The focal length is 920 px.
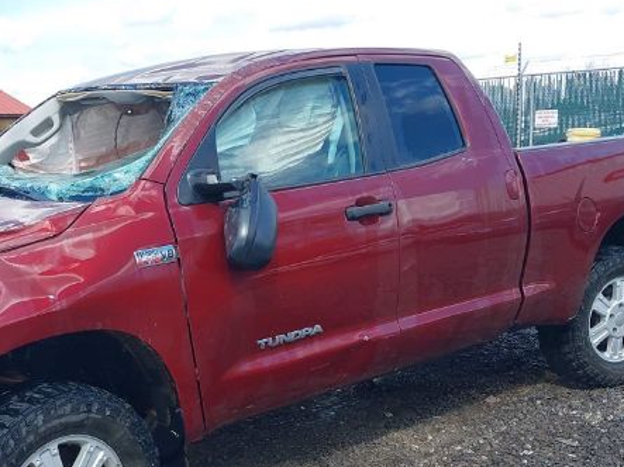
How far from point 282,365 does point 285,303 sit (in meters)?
0.26

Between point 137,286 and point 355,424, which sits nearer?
point 137,286

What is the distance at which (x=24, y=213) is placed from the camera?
10.8 feet

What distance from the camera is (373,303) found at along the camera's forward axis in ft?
13.5

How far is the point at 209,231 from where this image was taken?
354 cm

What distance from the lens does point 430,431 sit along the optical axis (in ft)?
16.3

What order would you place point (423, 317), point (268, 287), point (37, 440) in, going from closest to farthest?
point (37, 440) → point (268, 287) → point (423, 317)

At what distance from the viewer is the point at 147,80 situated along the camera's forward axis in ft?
13.8

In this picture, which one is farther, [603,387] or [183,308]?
[603,387]

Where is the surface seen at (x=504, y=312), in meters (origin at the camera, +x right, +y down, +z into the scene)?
(0.96, 0.40, 4.76)

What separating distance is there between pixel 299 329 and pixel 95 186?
1022 millimetres

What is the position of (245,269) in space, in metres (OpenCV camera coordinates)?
(-0.26, 0.14, 3.58)

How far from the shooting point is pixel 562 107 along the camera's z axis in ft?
55.0

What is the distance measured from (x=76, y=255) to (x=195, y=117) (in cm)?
85

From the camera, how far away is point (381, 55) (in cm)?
454

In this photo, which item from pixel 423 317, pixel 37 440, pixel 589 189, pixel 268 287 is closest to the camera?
pixel 37 440

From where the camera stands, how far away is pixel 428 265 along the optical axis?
4.34m

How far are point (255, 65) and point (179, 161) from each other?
0.69 meters

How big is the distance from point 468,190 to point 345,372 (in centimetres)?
111

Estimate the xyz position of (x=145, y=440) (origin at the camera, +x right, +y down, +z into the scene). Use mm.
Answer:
(-616, 772, 3357)

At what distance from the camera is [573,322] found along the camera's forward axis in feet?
17.3

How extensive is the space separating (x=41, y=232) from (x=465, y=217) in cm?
214

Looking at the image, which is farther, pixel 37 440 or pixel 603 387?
pixel 603 387
